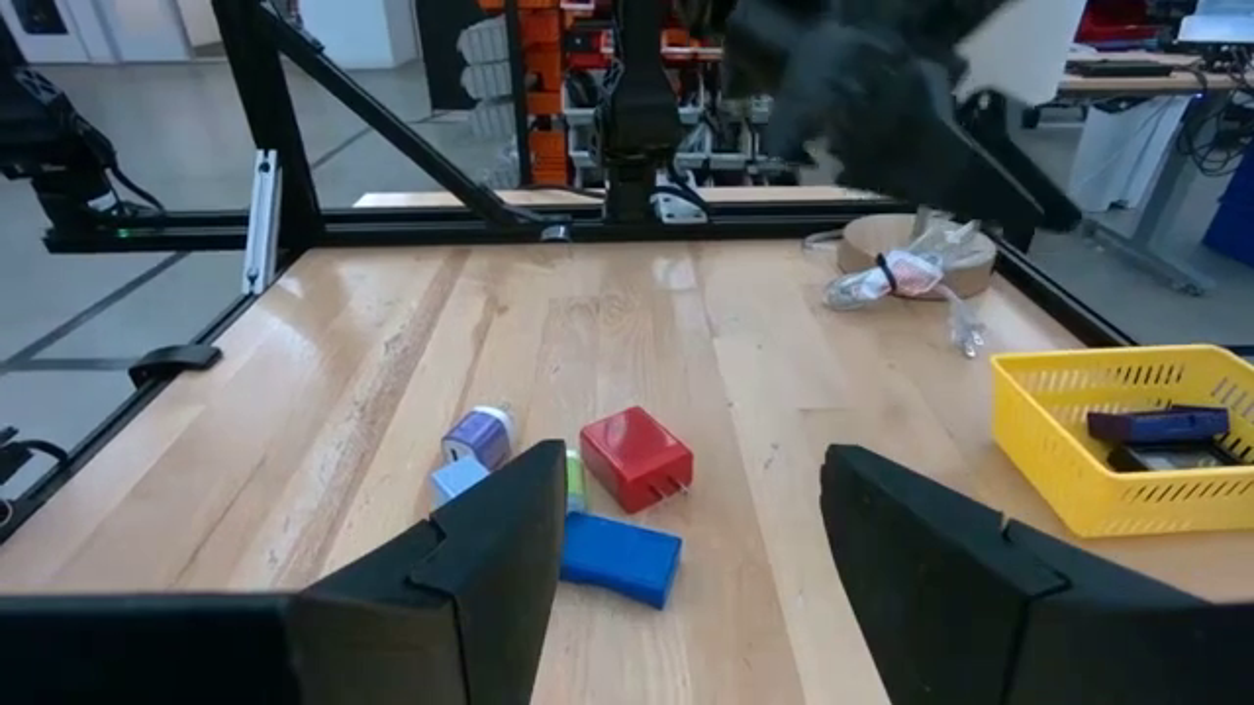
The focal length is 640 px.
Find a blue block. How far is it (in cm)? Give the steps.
Pixel: (620, 557)
Opposite edges: (610, 588), (626, 523)
Size in pixels = sqrt((626 - 610)^2 + (588 - 523)^2) = 67 px
Physical size ≈ 3.4 cm
Distance from the camera = focal length * physical size / size in pixels = 640 * 3.4 / 67 = 32.5 cm
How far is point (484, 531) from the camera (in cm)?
7.1
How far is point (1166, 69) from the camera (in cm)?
208.6
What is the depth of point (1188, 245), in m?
2.74
